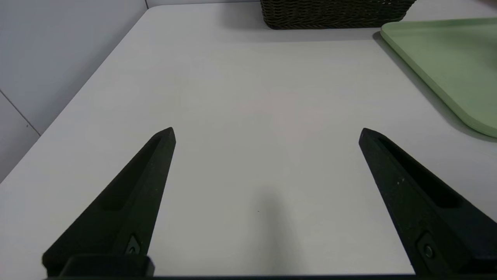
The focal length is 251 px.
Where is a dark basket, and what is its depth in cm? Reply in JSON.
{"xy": [334, 15], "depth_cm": 41.3}
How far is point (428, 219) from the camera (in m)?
0.08
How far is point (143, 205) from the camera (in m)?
0.08
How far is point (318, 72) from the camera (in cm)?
33.2
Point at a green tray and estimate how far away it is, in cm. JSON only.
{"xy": [446, 58], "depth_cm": 34.2}
